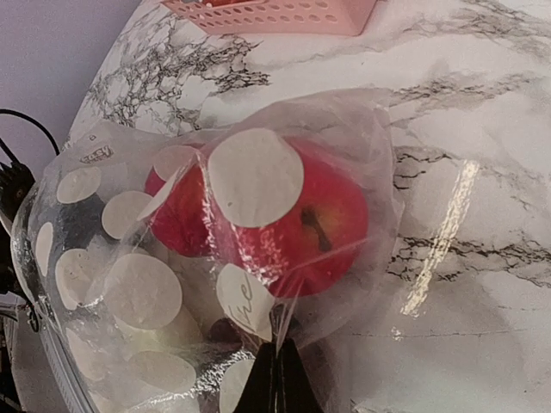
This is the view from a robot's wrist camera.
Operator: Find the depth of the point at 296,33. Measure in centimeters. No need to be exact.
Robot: 23 cm
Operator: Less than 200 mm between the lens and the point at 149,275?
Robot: Yes
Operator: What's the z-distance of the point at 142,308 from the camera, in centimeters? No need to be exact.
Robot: 10 cm
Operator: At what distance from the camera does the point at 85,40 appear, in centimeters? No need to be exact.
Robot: 56 cm
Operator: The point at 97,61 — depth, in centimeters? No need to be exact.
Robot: 61 cm
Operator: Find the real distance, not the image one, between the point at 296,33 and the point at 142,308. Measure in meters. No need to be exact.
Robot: 0.24 m
